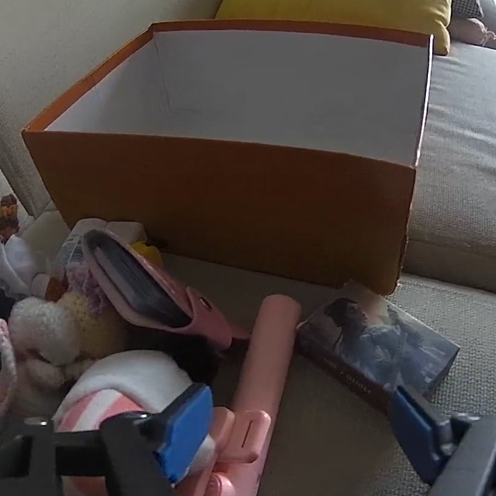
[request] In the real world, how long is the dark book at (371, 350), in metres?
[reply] 0.087 m.
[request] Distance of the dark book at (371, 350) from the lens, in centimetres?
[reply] 25.7 cm.
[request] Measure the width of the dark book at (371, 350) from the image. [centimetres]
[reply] 5.6 cm.
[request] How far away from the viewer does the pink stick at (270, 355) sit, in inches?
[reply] 9.9 in.
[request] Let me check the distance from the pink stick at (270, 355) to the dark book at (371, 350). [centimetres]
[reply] 5.7 cm.
